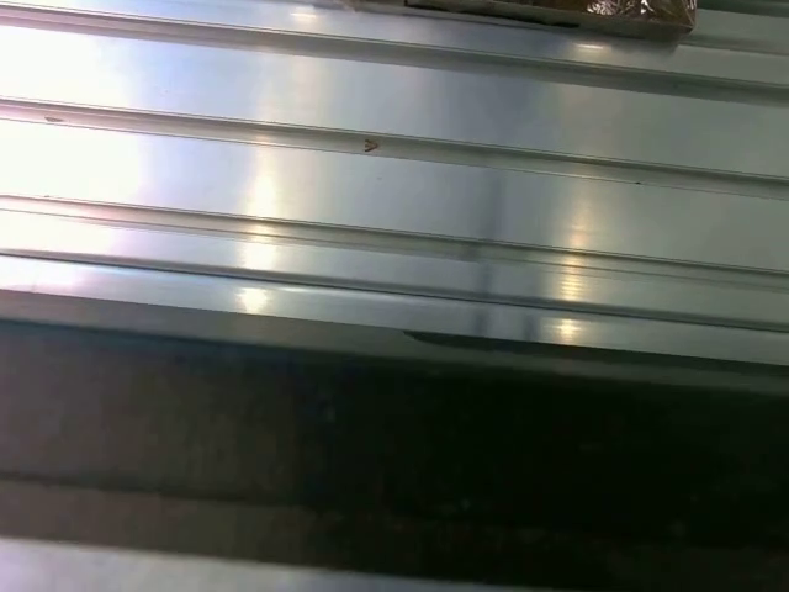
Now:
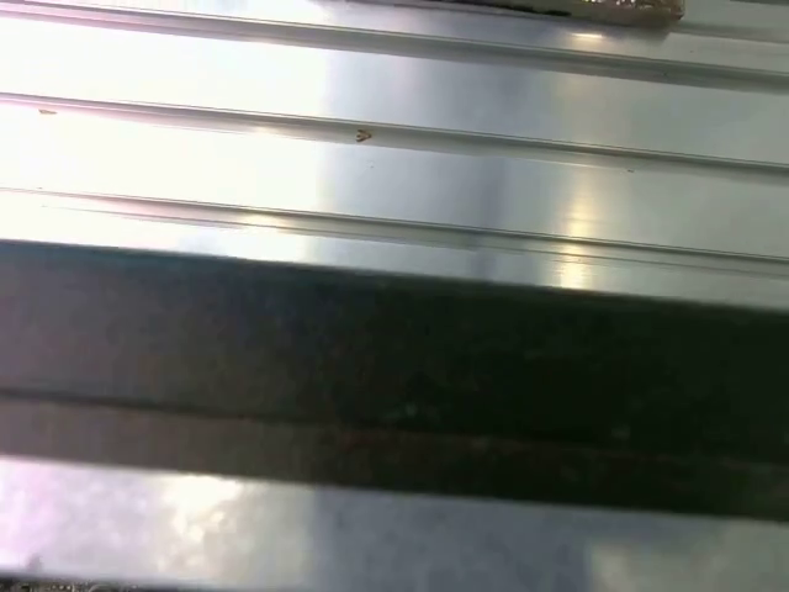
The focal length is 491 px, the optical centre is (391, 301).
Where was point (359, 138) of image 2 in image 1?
[366, 148]
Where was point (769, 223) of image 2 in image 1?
[773, 236]
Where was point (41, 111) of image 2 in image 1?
[47, 119]
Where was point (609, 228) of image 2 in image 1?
[611, 240]
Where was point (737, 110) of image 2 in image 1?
[744, 123]
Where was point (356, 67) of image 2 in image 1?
[364, 77]
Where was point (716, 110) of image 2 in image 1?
[723, 123]
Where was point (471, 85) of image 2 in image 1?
[479, 96]
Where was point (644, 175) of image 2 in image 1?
[650, 188]
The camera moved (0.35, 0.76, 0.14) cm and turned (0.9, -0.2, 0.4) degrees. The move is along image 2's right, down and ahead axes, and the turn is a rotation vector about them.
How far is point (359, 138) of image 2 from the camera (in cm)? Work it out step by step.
Match in image 1: (366, 148)
Lens distortion: small
Without the rotation = (366, 148) rotated by (-0.9, 0.2, -0.4) degrees = (367, 157)
Shift in y = 157 − 138 = 19 px
Pixels from centre = 157 − 301 = -144 px
Depth = (focal length × move down − pixels from centre × move ahead) ÷ shift = (491 × 0.76 − (-144) × 0.14) ÷ 19 = (373.16 − (-20.16)) ÷ 19 = 393.32 ÷ 19 = 20.7 cm
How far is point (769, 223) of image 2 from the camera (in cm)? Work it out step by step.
Match in image 1: (773, 236)
Lens distortion: small
Without the rotation = (773, 236) rotated by (-0.9, 0.2, -0.4) degrees = (775, 241)
Shift in y = 241 − 223 = 18 px
Pixels from centre = 241 − 301 = -60 px
Depth = (focal length × move down − pixels from centre × move ahead) ÷ shift = (491 × 0.76 − (-60) × 0.14) ÷ 18 = (373.16 − (-8.4)) ÷ 18 = 381.56 ÷ 18 = 21.2 cm
